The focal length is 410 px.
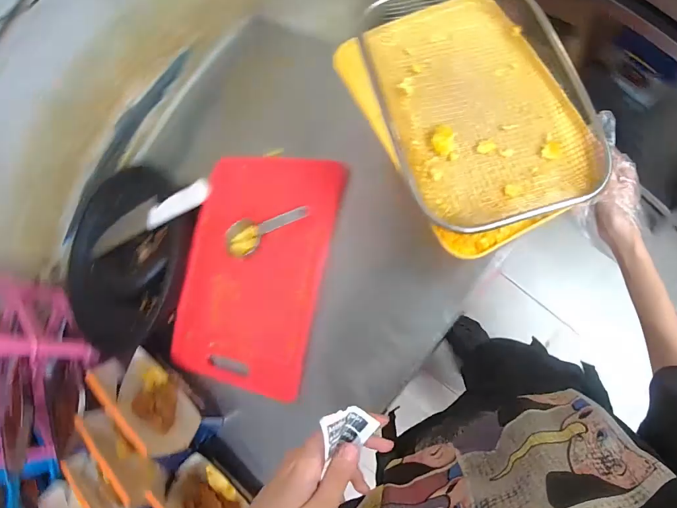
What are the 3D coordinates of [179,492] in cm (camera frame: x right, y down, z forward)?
(-27.5, 35.4, 53.2)

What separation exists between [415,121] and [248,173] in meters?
0.311

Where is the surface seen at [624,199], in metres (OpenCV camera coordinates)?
(0.287, -0.066, 0.343)

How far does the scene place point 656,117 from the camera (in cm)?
95.9

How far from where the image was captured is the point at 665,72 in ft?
2.763

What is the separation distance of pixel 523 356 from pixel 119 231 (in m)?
0.785

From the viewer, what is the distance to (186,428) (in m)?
0.585

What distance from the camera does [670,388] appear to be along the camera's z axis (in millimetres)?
262

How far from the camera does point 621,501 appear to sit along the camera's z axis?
0.158 m

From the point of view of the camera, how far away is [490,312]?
1183 millimetres

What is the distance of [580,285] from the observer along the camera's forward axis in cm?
128.5

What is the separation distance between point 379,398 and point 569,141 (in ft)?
1.331

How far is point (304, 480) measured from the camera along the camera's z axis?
0.246 m

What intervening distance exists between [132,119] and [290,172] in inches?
14.34

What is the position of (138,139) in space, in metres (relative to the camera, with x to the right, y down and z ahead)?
(-0.403, -0.230, 0.714)

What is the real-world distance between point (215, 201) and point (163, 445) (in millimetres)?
403

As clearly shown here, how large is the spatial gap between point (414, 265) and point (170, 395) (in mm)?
437

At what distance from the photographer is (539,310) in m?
1.148
